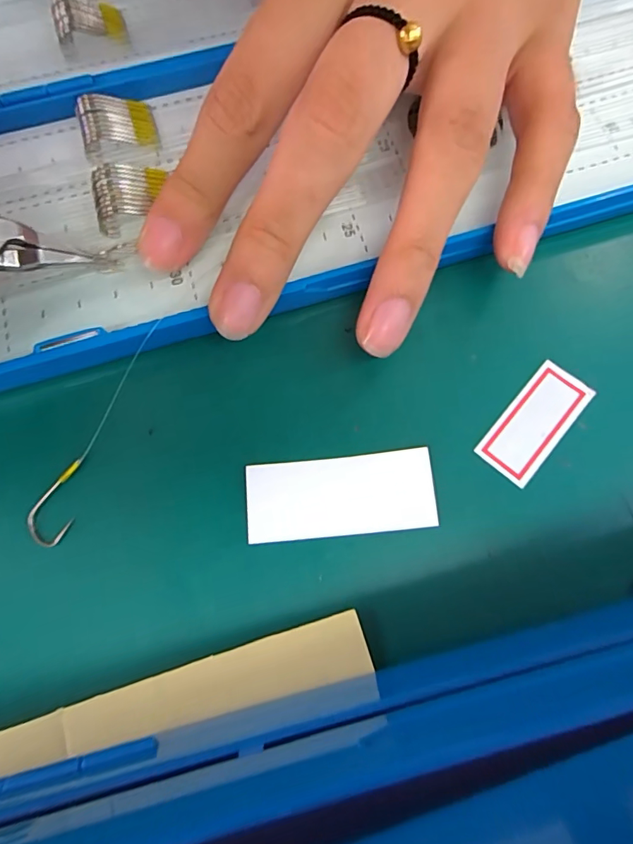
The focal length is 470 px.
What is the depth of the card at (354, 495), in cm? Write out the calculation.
Edges: (246, 506), (434, 487)
True span ≈ 4.7 cm
Apparent span = √((434 - 246)² + (506 - 487)²) = 189 px
Depth = focal length × true span / apparent span = 470 × 4.7 / 189 = 11.7 cm
